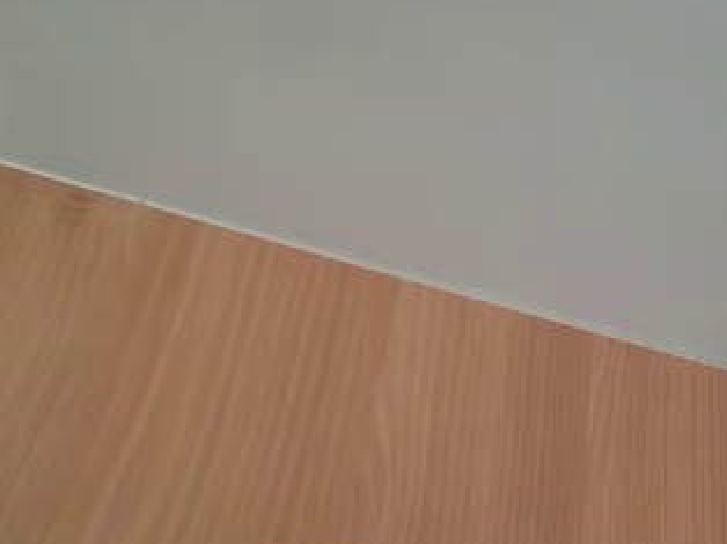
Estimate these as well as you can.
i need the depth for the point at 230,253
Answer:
Approximately 0.359 metres
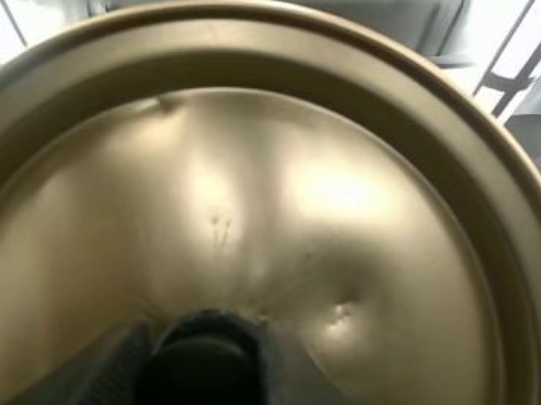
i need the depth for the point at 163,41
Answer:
Approximately 0.153 metres
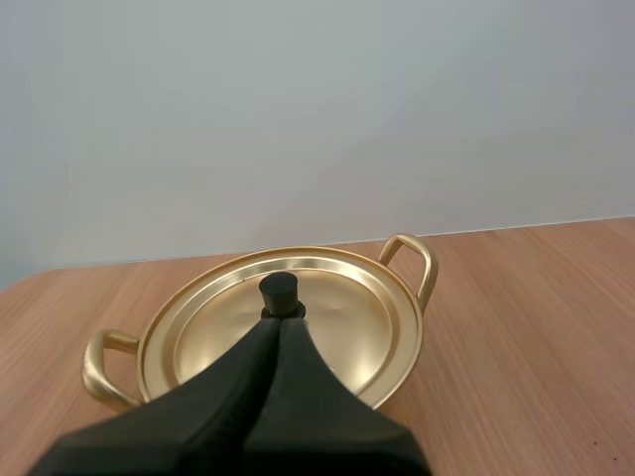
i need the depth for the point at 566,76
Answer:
Approximately 0.367 metres
